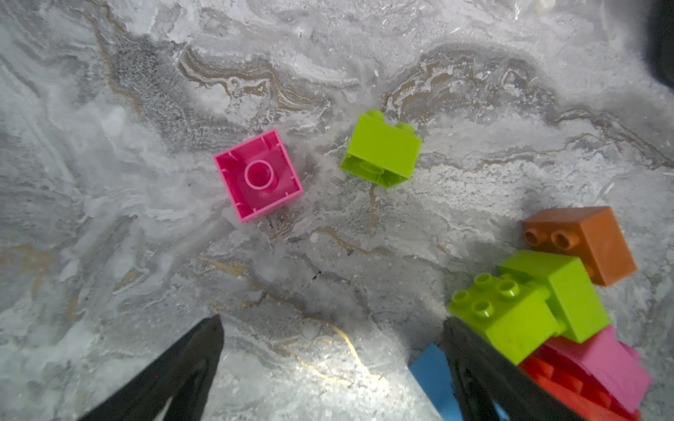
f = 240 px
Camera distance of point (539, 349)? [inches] about 5.0 inches
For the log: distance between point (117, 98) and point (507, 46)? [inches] about 9.4 inches
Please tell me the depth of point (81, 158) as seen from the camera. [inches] about 4.9 inches
